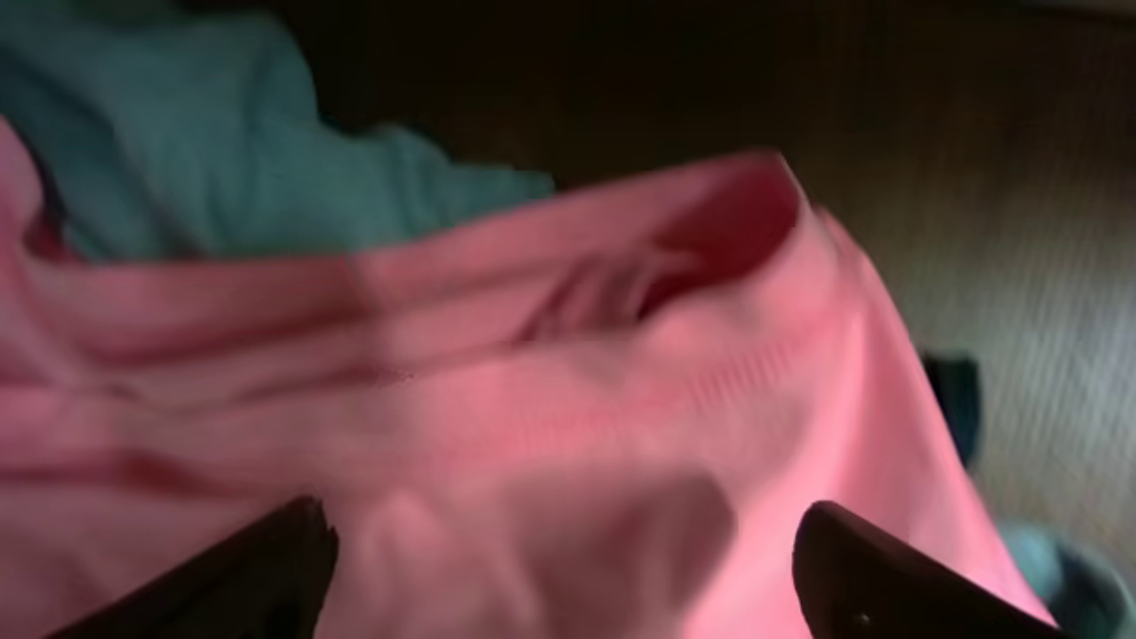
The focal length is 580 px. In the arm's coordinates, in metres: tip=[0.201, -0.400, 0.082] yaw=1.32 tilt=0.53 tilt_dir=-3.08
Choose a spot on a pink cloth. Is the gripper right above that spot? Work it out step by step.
Pink cloth: at (570, 391)
Where the gripper would land: (592, 480)
Error right in the picture ≈ -0.004 m
Error up in the picture ≈ 0.021 m
Picture right, in the arm's axes = (cos(yaw), sin(yaw)) = (cos(1.32), sin(1.32)) = (0.248, 0.969)
Picture up, in the arm's axes = (-sin(yaw), cos(yaw)) = (-0.969, 0.248)
Move = error right × picture right + error up × picture up = -0.004 × (0.248, 0.969) + 0.021 × (-0.969, 0.248) = (-0.021, 0.001) m
Target = tip + move = (0.201, -0.400) + (-0.021, 0.001) = (0.180, -0.399) m
Distance to move = √((-0.021)² + 0.001²) = 0.021 m
Lined up (within 0.02 m)? 0.021 ≥ 0.02, so no
